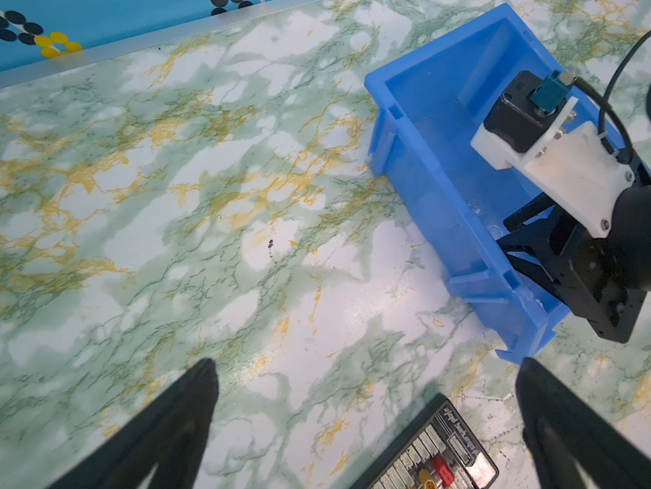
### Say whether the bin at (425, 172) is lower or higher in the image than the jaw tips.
Higher

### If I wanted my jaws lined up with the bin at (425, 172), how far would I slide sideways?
Right by 51 millimeters

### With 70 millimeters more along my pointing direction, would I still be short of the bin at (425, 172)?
Yes

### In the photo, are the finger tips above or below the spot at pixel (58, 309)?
Below

